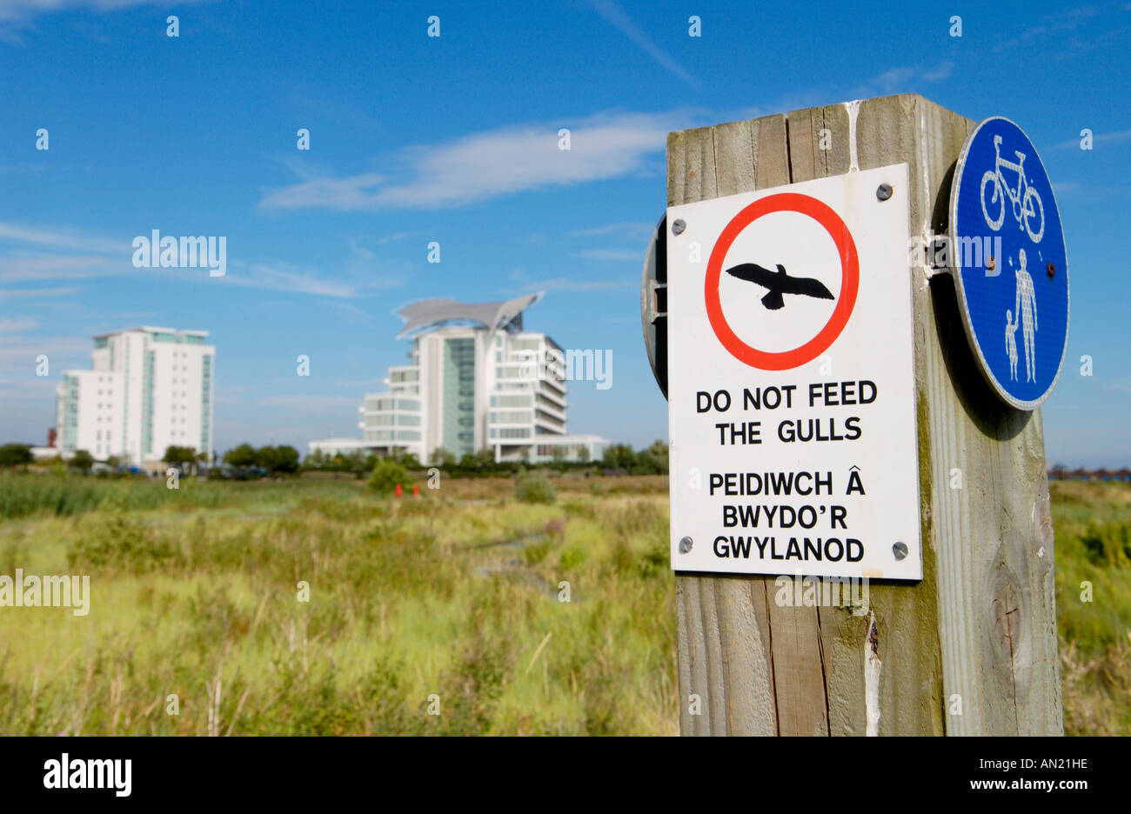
Find the real distance, not the image one, between the white sign seen at (793, 381) and the spot at pixel (968, 587).
14.1 centimetres.
Determine whether the white sign seen at (793, 381) is positioned at a distance of less than 100 centimetres from the camera. Yes or no?
Yes.
How far does the camera sit from the spot at pixel (968, 587)?
55.7 centimetres.
Tell me how far into the scene the spot at pixel (684, 460) sits, measured from the camera.
59.7 centimetres.
Compare the depth of the spot at pixel (686, 160) and the spot at pixel (881, 623); which is closer to the camera?
The spot at pixel (881, 623).
The spot at pixel (686, 160) to the spot at pixel (684, 460), how far?
17.7 centimetres.
